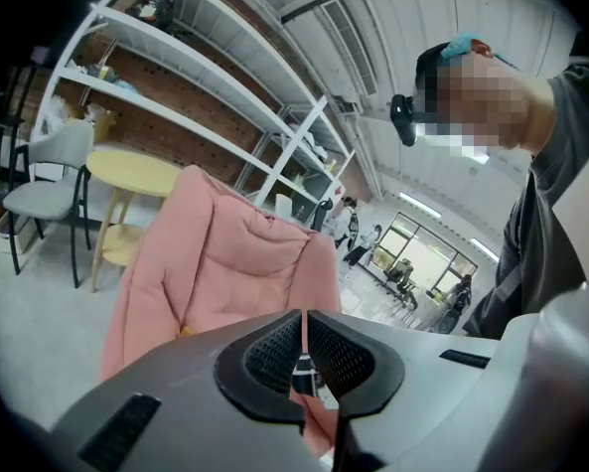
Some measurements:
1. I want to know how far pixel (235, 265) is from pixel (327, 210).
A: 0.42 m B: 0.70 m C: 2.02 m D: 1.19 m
C
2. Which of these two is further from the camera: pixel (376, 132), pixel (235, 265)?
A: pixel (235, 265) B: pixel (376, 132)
B
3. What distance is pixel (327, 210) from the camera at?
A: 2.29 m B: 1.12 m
A
